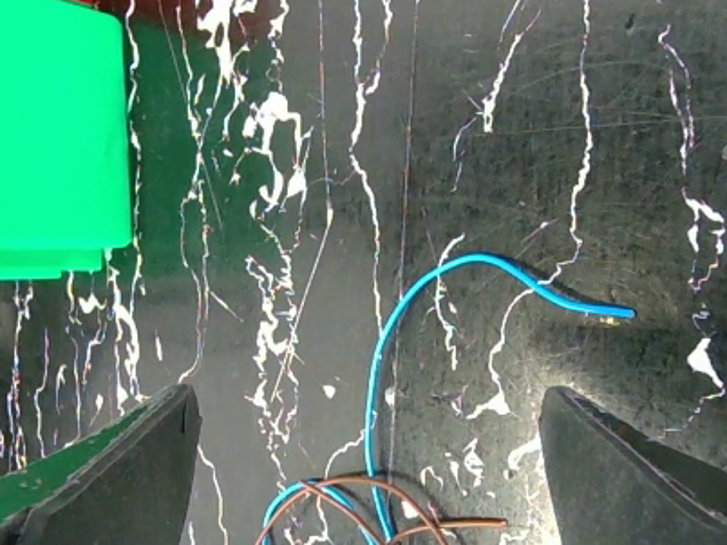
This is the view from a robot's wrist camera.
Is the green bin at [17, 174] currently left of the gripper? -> Yes
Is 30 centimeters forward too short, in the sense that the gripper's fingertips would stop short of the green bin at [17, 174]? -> No
